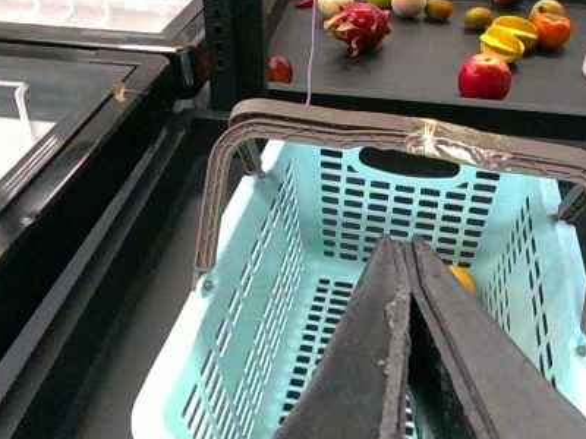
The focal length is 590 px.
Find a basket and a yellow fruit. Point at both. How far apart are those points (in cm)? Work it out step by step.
Basket: at (303, 221), depth ≈ 67.8 cm
Yellow fruit: at (497, 40), depth ≈ 125.1 cm
Offset across the image ≈ 49.4 cm
Depth offset = 125.1 − 67.8 = 57.3 cm
Total distance = √(offset across the image² + depth offset²) = √(49.4² + 57.3²) = 75.7 cm
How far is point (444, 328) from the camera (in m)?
0.07
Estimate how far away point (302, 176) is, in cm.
64.4
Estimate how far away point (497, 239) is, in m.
0.64
